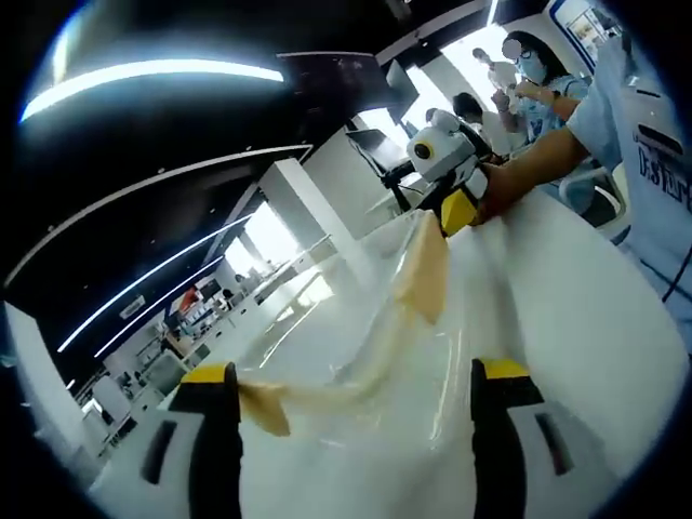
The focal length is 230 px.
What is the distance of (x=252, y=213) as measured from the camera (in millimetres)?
5219

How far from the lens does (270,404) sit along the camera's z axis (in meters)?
0.080

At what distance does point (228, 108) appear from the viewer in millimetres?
2158

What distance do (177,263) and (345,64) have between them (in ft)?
19.564

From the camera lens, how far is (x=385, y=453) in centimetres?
9.4

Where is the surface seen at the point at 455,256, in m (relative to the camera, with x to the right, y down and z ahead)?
(0.128, -0.003, 0.262)

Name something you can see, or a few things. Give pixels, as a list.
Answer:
- white tabletop (583,314)
- box (369,336)

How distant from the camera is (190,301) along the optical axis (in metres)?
5.358

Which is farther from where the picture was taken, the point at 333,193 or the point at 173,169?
the point at 333,193

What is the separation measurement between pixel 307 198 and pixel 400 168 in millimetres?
3734

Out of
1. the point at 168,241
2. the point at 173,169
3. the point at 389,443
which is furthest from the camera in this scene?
the point at 168,241

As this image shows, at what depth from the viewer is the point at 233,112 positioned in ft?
7.514

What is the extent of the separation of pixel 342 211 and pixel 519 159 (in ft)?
15.738

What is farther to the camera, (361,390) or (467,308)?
(467,308)

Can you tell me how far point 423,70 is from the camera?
330.9 cm

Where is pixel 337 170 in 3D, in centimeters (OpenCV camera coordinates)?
(-30.3, -189.7, 461.9)

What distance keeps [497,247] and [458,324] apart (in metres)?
0.109

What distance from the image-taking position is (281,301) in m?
0.775
